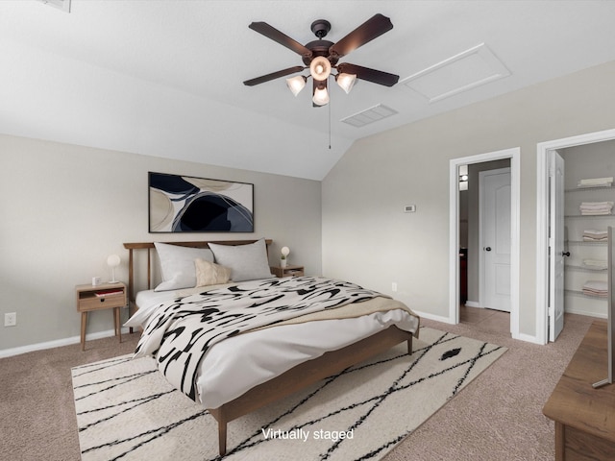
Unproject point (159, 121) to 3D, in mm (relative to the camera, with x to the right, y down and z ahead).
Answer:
(-1673, -1229, 3447)

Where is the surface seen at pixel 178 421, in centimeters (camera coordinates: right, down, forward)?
(-81, 120, 193)

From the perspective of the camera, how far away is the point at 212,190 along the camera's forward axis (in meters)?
4.29

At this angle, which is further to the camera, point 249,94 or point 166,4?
point 249,94

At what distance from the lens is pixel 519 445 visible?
171cm

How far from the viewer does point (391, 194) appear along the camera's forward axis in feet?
14.8

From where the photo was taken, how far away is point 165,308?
2525 millimetres

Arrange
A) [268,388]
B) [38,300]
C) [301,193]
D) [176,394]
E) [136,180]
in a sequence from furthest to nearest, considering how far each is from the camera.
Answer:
[301,193] > [136,180] > [38,300] > [176,394] > [268,388]

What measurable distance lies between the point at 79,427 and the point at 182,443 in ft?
2.25

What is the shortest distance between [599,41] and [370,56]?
1815 millimetres

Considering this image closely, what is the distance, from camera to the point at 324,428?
6.07 ft

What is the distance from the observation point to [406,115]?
3.96 meters

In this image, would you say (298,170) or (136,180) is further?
(298,170)

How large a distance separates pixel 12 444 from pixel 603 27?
4.76 m

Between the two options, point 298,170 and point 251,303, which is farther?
point 298,170

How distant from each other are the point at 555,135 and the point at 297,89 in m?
2.66

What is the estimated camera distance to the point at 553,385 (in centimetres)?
231

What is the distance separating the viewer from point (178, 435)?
5.89 feet

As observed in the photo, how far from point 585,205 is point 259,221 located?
4419 millimetres

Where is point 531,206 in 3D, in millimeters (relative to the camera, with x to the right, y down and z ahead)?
(2346, -256, 3199)

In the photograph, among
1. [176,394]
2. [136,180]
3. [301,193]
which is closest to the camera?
[176,394]

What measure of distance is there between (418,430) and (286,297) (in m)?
1.37

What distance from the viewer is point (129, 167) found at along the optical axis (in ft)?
12.0
